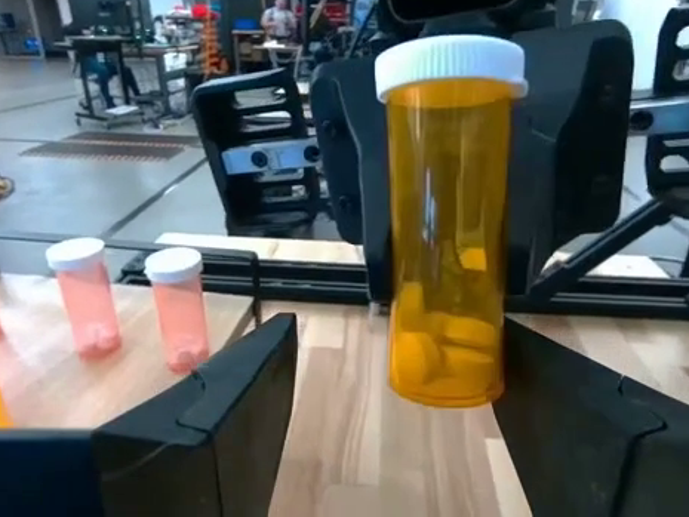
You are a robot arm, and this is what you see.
How much space is there between your fingertips and the orange bottle at pixel (448, 222)? A rough figure will do.
Answer:
34 mm
